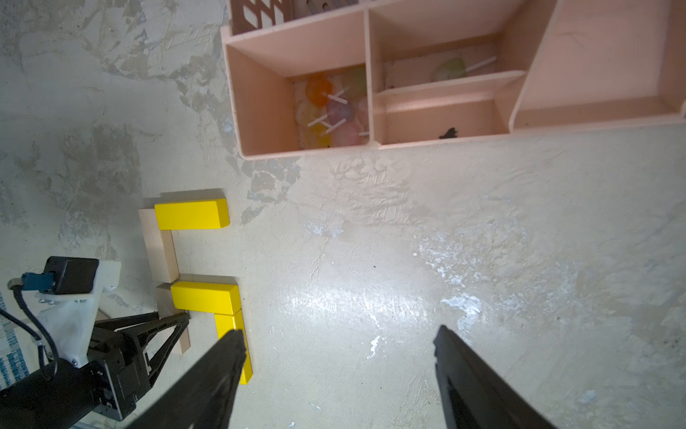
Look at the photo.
pixel of the yellow bar: (x=191, y=215)
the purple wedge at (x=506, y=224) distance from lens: no purple wedge visible
3D distance between the surface at (x=266, y=113) and the surface at (x=439, y=223): 16.8 centimetres
wooden bar position in the image: (x=159, y=248)
